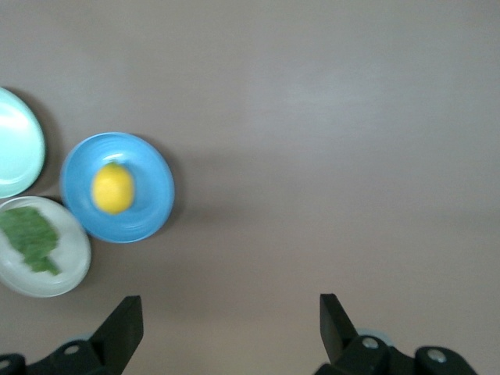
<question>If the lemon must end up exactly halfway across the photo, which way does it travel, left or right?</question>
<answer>Right</answer>
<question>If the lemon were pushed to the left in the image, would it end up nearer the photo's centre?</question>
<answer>No</answer>
